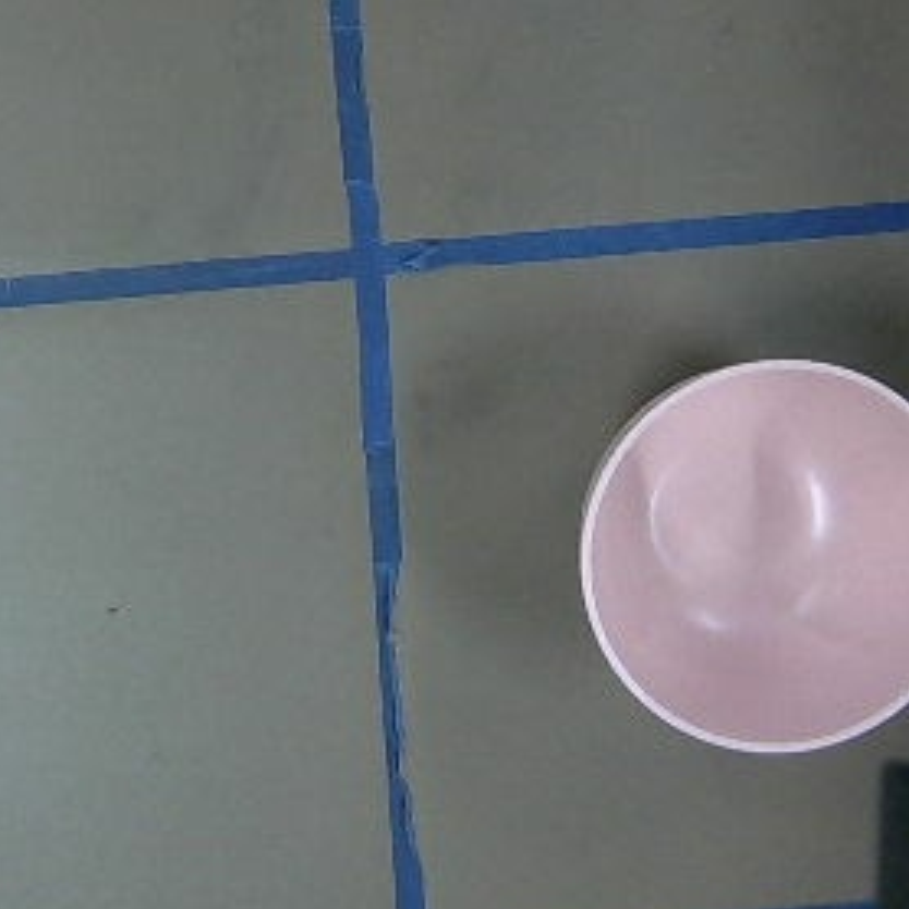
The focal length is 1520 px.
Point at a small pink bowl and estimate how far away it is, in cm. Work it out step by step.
Position in the image: (779, 557)
Edge pixels: (779, 361), (779, 750)
Apparent size = 750 - 361 = 389 px
Real size: about 12.1 cm
Depth = focal length * real size / apparent size = 1520 * 12.1 / 389 = 47.3 cm
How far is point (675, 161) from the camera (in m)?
0.502
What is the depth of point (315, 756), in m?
0.510
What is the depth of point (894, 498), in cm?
48.2
